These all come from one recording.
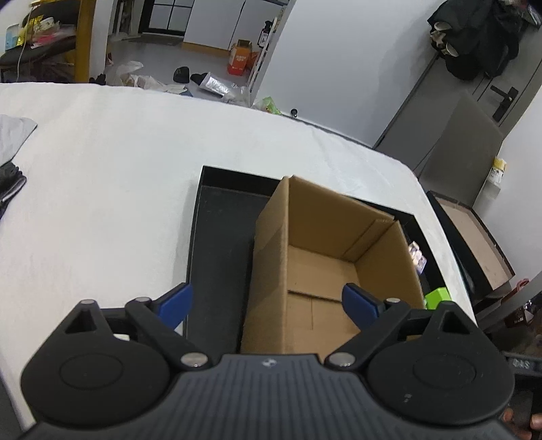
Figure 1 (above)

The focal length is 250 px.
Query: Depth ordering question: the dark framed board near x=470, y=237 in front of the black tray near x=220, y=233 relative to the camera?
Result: Nope.
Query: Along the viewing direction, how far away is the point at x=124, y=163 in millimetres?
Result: 327mm.
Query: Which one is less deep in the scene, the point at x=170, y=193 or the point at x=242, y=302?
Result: The point at x=242, y=302.
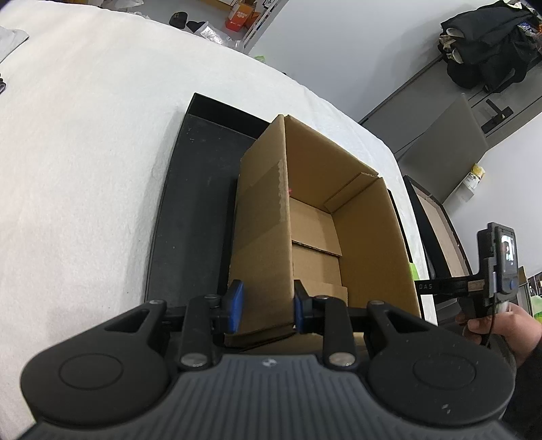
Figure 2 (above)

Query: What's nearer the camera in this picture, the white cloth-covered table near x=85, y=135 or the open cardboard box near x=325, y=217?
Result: The white cloth-covered table.
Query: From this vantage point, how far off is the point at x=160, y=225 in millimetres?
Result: 218mm.
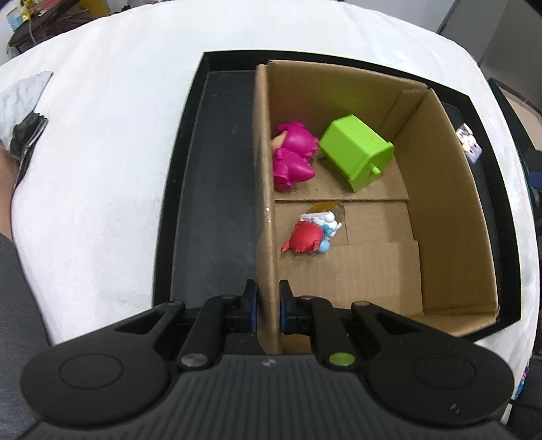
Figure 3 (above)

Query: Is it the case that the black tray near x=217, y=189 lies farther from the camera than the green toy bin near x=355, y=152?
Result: Yep.
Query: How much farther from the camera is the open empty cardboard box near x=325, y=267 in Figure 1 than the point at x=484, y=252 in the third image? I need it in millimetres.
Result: 185mm.
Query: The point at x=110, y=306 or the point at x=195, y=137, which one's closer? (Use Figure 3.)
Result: The point at x=110, y=306.
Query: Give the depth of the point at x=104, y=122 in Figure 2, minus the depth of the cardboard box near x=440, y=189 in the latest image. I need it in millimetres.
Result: 51mm.
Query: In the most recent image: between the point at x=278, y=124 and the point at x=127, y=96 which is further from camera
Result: The point at x=127, y=96.
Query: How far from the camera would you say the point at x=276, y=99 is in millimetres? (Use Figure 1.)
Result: 1414mm.
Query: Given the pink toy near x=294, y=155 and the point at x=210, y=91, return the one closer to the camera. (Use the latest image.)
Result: The pink toy near x=294, y=155.
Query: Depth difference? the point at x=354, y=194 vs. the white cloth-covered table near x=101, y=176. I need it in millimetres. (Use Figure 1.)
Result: 178mm.
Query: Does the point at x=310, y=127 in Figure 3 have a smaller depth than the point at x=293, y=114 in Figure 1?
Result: Yep.
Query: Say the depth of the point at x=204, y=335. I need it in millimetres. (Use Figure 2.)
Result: 70mm.
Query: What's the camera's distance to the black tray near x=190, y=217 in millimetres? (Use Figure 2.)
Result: 239mm.
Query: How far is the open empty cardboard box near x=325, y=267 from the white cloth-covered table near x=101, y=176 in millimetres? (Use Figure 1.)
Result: 334mm.
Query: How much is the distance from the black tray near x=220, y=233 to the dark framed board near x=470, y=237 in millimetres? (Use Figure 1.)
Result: 814mm.
